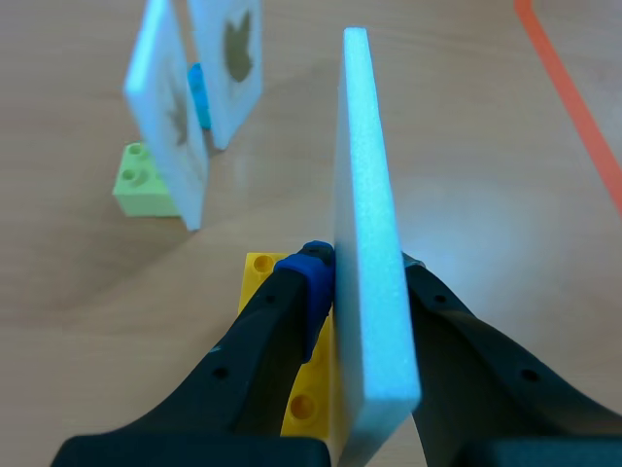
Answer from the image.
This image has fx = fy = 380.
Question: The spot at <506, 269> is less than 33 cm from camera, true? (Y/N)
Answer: Y

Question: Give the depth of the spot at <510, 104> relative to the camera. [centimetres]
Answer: 27.1 cm

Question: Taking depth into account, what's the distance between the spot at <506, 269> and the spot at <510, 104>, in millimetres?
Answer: 139 mm

